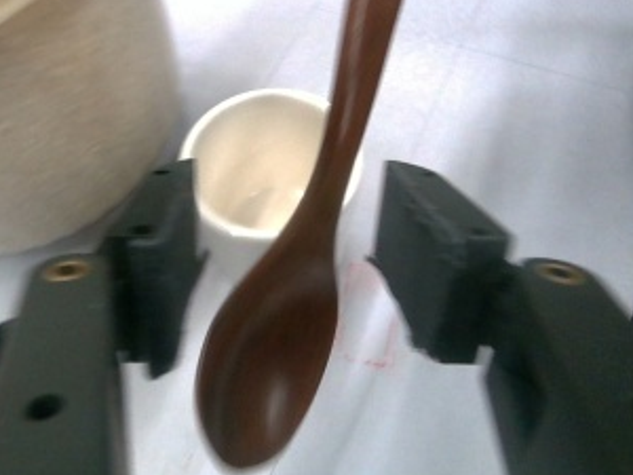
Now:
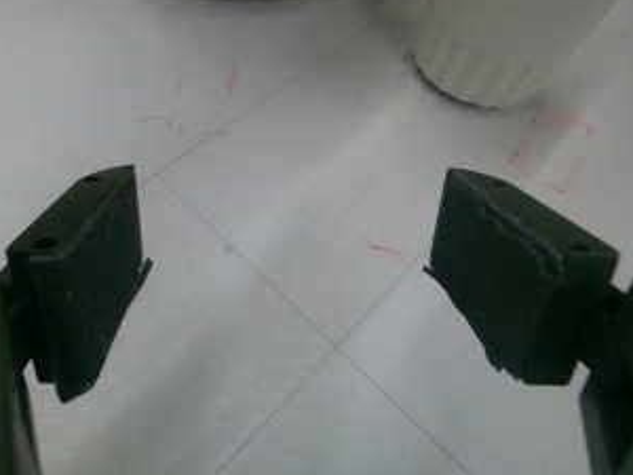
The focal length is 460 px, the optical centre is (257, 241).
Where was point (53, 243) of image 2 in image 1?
on the gripper
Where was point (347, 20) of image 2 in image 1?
hidden
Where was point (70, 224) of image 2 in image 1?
on the gripper
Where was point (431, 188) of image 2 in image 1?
hidden
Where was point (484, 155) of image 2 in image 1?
hidden
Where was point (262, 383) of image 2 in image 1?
out of view
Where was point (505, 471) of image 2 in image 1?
out of view
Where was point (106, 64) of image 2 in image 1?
out of view
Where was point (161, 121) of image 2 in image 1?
hidden
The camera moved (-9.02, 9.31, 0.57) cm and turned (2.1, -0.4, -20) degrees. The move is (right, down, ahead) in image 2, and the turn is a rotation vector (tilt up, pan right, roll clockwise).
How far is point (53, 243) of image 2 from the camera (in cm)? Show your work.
Same point in image 1: it moves with the camera, so can't triangulate
Depth by eye ≈ 7.7 cm
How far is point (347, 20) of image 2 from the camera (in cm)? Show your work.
Same point in image 1: hidden, so can't triangulate
Depth by eye ≈ 22.6 cm
